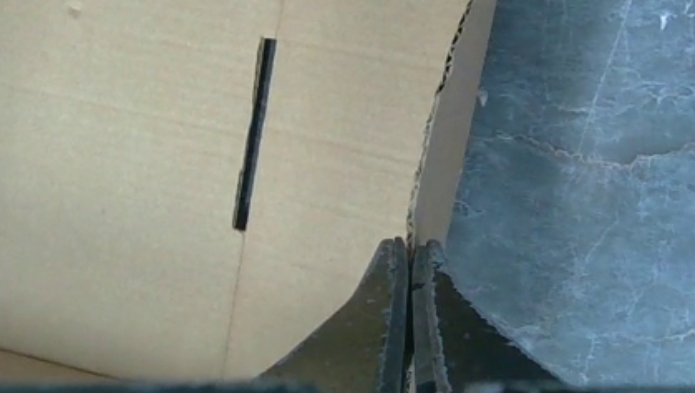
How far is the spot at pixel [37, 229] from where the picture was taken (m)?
0.251
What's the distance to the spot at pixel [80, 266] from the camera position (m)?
0.250
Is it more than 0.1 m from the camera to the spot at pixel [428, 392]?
no
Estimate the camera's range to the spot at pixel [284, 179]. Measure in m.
0.228
